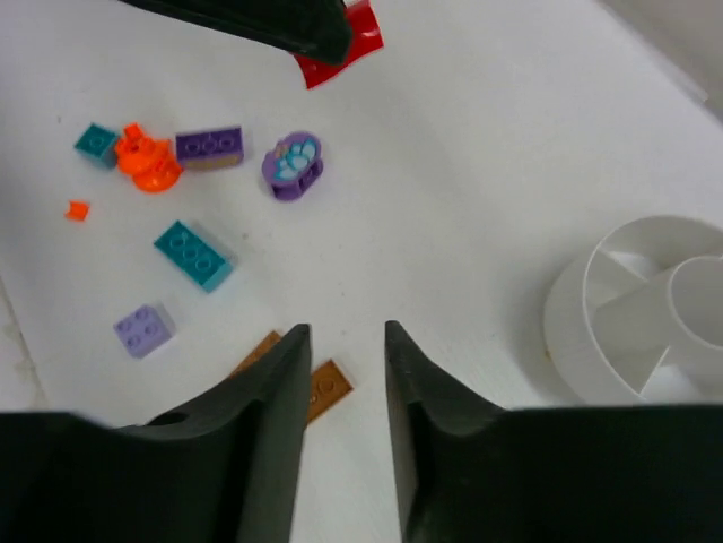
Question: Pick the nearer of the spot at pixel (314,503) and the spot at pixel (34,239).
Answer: the spot at pixel (314,503)

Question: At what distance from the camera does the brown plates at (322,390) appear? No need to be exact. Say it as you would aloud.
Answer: three hundred fifty-nine millimetres

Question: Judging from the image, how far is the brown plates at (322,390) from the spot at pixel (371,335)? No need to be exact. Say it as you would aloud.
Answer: sixty-three millimetres

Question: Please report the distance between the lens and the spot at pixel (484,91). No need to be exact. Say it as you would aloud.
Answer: four hundred seventy-six millimetres

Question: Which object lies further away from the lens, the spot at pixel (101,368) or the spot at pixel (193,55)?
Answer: the spot at pixel (193,55)

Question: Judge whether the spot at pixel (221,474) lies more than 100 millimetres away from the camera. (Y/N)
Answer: N

